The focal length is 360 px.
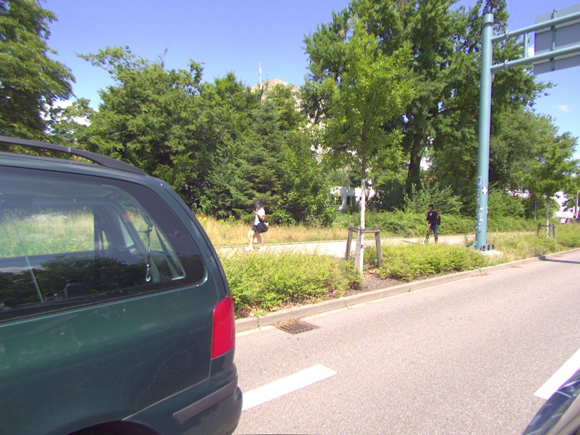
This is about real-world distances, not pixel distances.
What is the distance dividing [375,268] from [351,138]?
10.0 ft

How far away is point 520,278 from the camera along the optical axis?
887cm

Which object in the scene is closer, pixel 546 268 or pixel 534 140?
pixel 546 268

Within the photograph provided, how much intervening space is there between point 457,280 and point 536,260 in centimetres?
600

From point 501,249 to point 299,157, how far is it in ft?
35.9

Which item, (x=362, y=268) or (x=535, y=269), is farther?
(x=535, y=269)

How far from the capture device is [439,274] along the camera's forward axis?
8.69 metres

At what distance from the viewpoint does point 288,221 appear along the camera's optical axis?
61.0 ft

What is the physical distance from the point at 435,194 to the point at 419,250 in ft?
51.6

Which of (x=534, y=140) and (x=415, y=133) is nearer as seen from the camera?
(x=415, y=133)

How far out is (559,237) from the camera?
56.3ft

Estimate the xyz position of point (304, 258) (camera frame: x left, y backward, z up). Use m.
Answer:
(-0.28, -6.72, -0.73)

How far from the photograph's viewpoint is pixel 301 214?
18981 mm

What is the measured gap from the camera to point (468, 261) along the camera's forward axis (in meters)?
9.74

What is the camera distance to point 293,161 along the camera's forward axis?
18.7 metres

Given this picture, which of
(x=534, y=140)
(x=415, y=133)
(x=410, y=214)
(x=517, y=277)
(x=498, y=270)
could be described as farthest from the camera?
(x=534, y=140)

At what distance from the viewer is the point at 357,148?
8.14 m

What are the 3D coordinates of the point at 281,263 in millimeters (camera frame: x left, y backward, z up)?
(136, -6111, -754)

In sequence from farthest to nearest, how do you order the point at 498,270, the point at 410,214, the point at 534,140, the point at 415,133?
the point at 534,140, the point at 415,133, the point at 410,214, the point at 498,270

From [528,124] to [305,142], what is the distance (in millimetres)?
32515

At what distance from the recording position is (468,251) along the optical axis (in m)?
10.5

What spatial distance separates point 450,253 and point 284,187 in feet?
36.3

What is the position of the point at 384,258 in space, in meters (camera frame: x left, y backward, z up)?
(-2.11, -8.05, -0.87)
